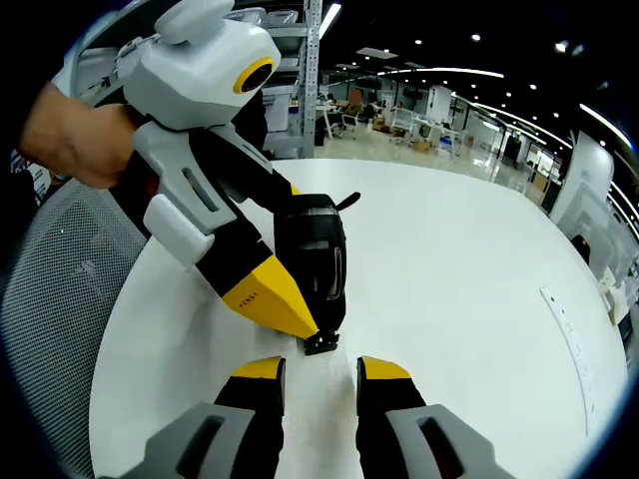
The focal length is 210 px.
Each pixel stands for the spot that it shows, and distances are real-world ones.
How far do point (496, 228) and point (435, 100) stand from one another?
5615 millimetres

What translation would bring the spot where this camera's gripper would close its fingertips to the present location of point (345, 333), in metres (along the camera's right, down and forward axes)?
(0.014, 0.001, 0.035)

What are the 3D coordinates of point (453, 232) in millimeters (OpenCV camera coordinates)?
(202, -35, 281)

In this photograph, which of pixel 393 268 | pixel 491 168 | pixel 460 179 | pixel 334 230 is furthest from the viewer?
pixel 491 168

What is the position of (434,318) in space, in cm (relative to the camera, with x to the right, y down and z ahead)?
(10.4, 6.0, 17.2)

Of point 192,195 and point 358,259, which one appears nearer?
point 192,195

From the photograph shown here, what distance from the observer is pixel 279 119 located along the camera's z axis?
89.2cm

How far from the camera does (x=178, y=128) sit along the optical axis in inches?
2.84

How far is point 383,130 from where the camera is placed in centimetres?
414.9

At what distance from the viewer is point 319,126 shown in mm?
3217

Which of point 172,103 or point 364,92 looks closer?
point 172,103

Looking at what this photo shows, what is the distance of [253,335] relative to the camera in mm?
154

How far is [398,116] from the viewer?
3.691m

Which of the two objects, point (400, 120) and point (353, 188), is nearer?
point (353, 188)

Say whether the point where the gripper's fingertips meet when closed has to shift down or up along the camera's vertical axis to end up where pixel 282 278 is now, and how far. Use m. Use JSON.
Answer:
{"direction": "up", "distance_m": 0.051}

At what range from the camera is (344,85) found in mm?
4161

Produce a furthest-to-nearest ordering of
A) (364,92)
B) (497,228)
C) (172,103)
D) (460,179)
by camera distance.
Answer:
(364,92) → (460,179) → (497,228) → (172,103)

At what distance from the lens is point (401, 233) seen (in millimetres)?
266

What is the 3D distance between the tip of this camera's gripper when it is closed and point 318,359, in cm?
2.5

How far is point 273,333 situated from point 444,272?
0.195m

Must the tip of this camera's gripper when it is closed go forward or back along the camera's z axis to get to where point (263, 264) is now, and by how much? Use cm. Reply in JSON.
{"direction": "back", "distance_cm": 3.6}

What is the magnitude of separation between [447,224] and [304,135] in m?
0.765

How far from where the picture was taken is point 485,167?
130.47 inches

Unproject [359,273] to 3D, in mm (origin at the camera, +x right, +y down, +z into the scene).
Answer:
(37, 19, 209)

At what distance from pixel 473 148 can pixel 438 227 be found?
5.367 meters

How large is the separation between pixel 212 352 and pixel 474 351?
228mm

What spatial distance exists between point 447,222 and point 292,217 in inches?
11.24
